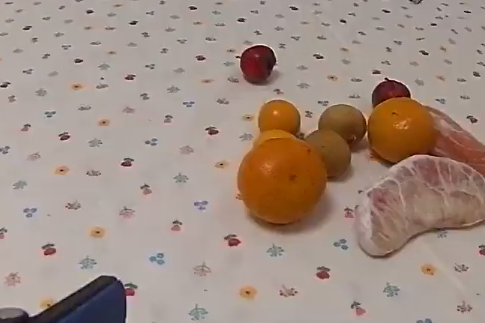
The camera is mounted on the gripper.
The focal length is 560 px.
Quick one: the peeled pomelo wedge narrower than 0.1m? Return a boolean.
True
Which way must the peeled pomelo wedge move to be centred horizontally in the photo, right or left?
Left.
